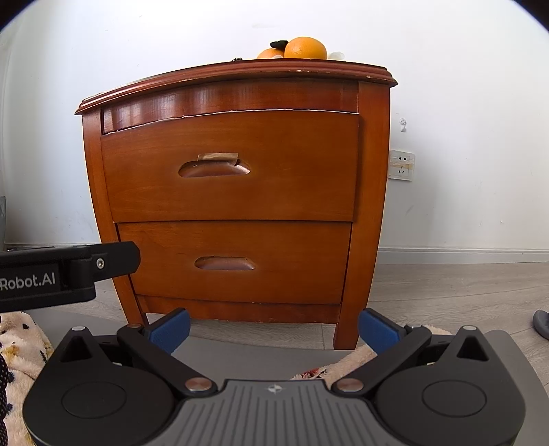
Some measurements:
**Question:** As seen in the photo, which lies farther from the camera: the surface at (265, 171) or the surface at (316, 304)? Reply in plain English.
**Answer:** The farther one is the surface at (316, 304).

**Question:** Farther one, the surface at (387, 234) or the surface at (315, 251)? Reply in plain English.
**Answer:** The surface at (387, 234).

**Question:** Tell me how far into the scene the surface at (277, 342) sits, measured from the camera. Reply in plain English.
**Answer:** It's 55.0cm away.

**Question:** what is distance between the surface at (265, 171) and the surface at (277, 342)
Reply in plain English.
**Answer:** It's about 39.1cm.

**Question:** What distance separates the surface at (257, 203) from the camera? Reply in plain English.
**Answer:** Its depth is about 34.2cm.

**Question:** How much distance separates the camera from the surface at (171, 287)? Reply in plain English.
**Answer:** Around 42.2cm.

**Question:** Please give distance of the surface at (387, 234) from the surface at (315, 251). Reply in plain English.
**Answer:** 50.6cm

